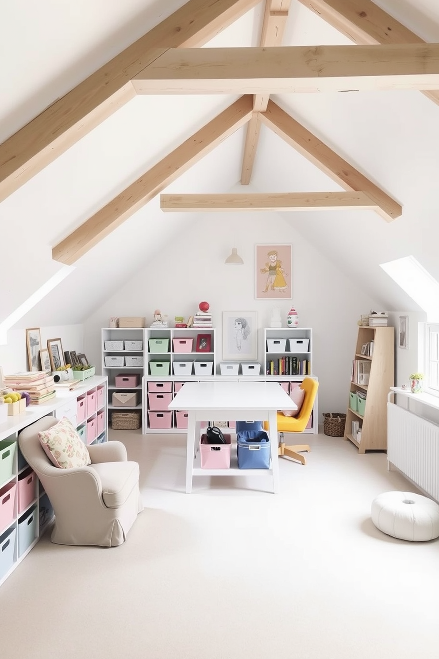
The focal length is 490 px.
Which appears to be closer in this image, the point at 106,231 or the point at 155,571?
the point at 155,571

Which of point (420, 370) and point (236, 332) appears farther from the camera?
point (236, 332)

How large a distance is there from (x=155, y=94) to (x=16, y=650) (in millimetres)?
2661

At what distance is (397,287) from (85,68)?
12.4ft

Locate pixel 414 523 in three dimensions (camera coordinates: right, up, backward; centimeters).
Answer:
(126, -125, -319)

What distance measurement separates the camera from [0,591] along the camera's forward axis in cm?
265

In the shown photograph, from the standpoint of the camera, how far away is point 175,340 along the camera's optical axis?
6473mm

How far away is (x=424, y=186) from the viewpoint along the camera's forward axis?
3.35m

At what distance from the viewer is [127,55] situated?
243 cm

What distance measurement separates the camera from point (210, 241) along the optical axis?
673cm

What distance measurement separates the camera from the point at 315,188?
5.06 m

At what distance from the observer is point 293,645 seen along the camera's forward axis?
220 centimetres

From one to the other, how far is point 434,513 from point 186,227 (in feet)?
15.3

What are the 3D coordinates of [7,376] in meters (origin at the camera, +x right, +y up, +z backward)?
(-1.66, -0.37, -3.86)

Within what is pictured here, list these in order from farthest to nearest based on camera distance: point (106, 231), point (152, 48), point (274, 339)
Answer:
point (274, 339)
point (106, 231)
point (152, 48)

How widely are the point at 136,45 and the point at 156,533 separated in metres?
2.94

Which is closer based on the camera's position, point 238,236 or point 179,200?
point 179,200

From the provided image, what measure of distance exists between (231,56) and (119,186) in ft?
5.96

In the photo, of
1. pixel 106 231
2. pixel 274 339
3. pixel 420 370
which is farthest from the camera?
pixel 274 339

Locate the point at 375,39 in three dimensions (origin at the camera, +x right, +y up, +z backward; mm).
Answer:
(852, 1581, -2691)

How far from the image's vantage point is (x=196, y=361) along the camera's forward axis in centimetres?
658

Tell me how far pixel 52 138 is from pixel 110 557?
2.42 m

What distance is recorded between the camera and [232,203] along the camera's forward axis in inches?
169
